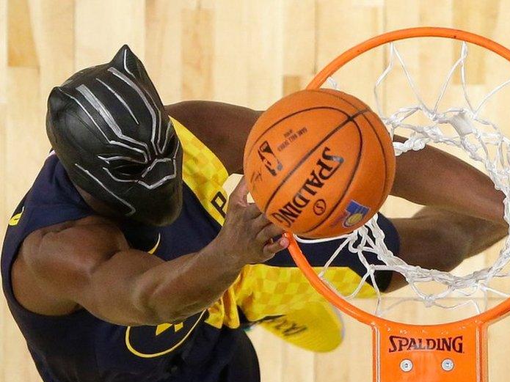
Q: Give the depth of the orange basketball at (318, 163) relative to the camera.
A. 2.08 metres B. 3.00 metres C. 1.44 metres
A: A.
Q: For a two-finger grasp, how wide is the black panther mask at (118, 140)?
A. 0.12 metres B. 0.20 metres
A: B.
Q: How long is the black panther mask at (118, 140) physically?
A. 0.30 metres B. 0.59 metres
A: A.
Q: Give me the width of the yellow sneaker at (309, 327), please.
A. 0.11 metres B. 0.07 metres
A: A.
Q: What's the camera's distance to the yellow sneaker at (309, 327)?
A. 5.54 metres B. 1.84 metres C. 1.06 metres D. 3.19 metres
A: D.
